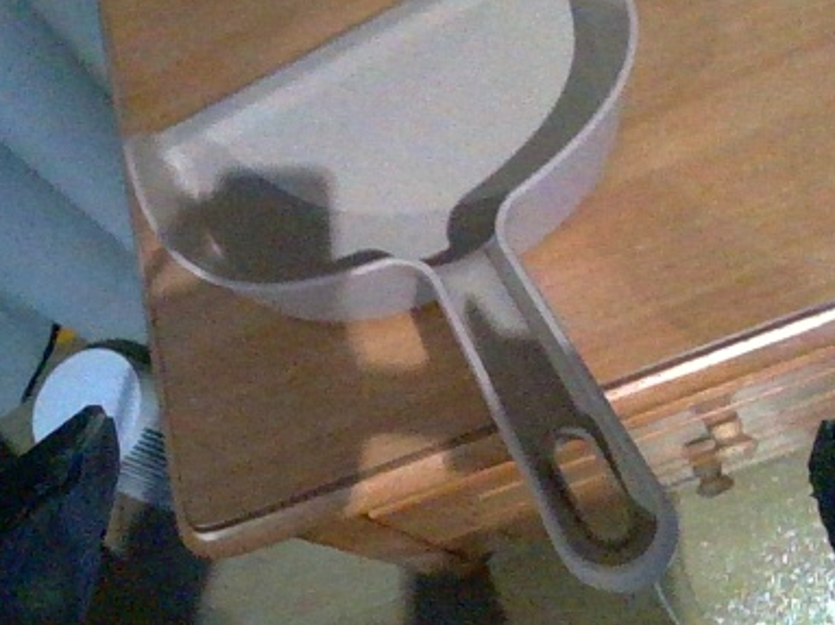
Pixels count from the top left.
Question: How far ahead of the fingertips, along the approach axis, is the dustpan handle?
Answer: The fingertips would come level with the dustpan handle after a forward move of 5.0 inches.

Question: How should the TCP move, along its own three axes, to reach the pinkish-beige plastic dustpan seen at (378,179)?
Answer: Using the gripper's own axes, the move from the fingertips to the pinkish-beige plastic dustpan seen at (378,179) is 0.4 inches to the left, 3.7 inches down and 11.0 inches forward.

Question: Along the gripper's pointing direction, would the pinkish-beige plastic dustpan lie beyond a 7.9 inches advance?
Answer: yes

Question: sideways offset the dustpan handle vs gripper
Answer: The left/right gap between the gripper fingers and the dustpan handle measures 1.5 inches to the right.

